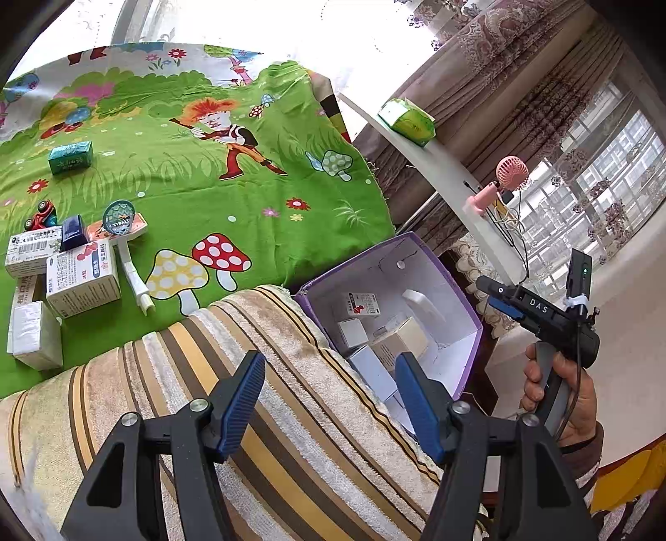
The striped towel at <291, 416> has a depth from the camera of 12 cm.
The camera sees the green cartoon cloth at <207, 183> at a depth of 29 cm.
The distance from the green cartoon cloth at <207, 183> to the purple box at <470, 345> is 50 cm.
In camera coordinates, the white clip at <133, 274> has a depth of 18 cm.
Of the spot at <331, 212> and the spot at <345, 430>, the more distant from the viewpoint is the spot at <331, 212>.
